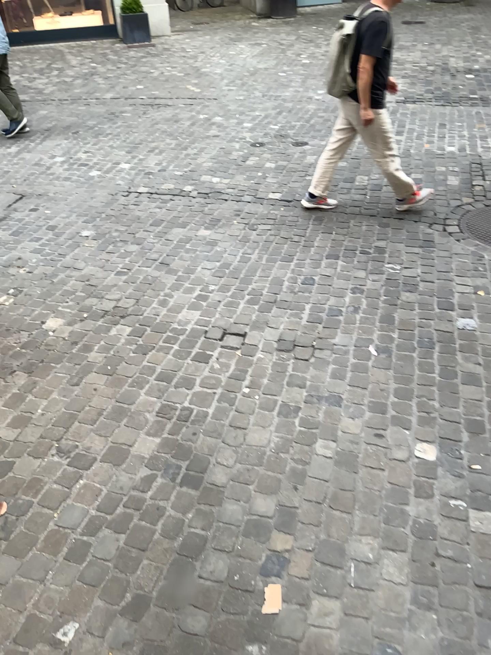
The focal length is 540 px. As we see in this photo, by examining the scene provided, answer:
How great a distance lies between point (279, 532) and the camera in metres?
1.96

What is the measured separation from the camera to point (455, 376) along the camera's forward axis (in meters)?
2.62

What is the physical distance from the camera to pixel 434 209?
14.1 ft

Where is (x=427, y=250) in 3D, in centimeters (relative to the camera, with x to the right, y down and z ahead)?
(126, -48, 372)

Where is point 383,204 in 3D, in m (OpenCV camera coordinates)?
(1.13, -0.94, 4.40)

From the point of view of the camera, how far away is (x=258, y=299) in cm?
326

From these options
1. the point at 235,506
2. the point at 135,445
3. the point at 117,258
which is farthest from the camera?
the point at 117,258

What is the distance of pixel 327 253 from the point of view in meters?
3.72

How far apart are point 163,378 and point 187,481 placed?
2.14 ft

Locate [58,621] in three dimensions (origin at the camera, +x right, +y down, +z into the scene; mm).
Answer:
(-585, 949, 1706)

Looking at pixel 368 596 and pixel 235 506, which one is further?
pixel 235 506

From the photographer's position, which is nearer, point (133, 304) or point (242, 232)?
point (133, 304)

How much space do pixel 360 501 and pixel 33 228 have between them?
10.9 ft

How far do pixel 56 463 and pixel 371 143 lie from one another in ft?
9.78

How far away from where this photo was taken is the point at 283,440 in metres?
2.33

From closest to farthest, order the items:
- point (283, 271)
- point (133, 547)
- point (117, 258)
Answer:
point (133, 547) < point (283, 271) < point (117, 258)

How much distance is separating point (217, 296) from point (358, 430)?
4.27ft

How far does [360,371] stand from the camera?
269 cm

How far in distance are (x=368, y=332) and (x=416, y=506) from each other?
111cm

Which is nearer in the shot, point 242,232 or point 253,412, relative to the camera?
point 253,412

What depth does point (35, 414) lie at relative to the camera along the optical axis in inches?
98.3

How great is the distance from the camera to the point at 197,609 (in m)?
1.73

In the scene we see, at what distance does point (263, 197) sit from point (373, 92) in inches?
50.7
